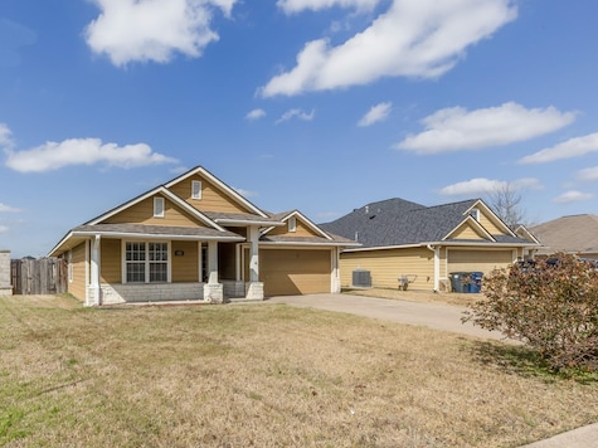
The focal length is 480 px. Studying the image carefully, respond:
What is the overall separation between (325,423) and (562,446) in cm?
232

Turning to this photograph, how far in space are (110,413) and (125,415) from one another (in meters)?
0.21

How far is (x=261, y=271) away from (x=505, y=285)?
53.0ft

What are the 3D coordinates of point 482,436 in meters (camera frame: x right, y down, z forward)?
(1.82, 2.10, 4.72)

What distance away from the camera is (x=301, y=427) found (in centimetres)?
502

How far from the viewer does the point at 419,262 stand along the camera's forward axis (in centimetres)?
2536

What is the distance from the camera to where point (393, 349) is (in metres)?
8.99

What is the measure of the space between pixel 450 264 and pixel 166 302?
46.4 feet

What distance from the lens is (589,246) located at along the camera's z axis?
31.2 meters

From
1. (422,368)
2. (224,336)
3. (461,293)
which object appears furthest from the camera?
(461,293)

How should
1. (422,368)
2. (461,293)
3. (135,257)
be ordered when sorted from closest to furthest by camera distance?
1. (422,368)
2. (135,257)
3. (461,293)

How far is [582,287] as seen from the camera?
6520 mm

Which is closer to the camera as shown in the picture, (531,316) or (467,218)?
(531,316)

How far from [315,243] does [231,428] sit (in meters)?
18.1

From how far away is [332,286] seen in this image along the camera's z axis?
2403 centimetres

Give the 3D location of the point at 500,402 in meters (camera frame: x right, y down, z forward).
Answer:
(2.44, 2.16, 5.74)

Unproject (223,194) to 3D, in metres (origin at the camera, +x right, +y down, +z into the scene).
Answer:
(-3.29, -1.30, 21.42)

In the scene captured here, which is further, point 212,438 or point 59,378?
point 59,378

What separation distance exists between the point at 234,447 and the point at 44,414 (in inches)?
93.6

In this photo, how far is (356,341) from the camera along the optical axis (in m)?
9.84

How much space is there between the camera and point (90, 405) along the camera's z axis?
5827 mm

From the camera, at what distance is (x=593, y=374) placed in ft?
22.5

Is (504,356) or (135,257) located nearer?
(504,356)
